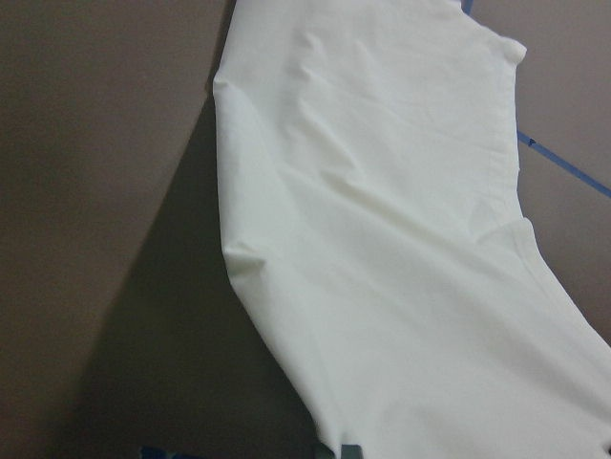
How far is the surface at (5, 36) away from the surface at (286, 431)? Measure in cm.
35.4 centimetres

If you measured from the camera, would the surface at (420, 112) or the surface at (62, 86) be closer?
The surface at (62, 86)

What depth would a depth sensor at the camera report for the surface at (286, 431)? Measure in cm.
35.6 centimetres

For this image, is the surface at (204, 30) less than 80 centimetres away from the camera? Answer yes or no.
Yes

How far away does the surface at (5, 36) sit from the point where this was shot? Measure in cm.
30.0 centimetres

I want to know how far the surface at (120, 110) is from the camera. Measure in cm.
32.6 centimetres

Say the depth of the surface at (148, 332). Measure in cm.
32.3 centimetres

